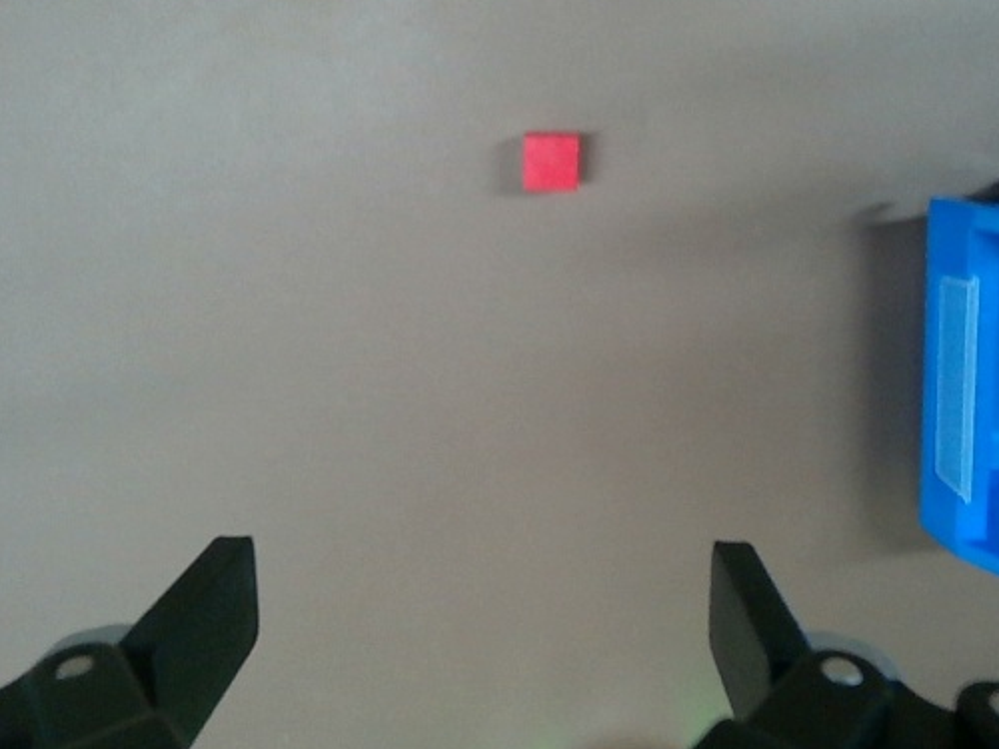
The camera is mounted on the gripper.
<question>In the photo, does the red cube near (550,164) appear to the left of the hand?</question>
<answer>Nope</answer>
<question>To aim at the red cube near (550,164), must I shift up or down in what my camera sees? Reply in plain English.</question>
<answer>In the wrist camera frame, the gripper points at the red cube near (550,164) by going up.</answer>
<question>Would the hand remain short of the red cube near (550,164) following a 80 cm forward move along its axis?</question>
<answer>Nope</answer>
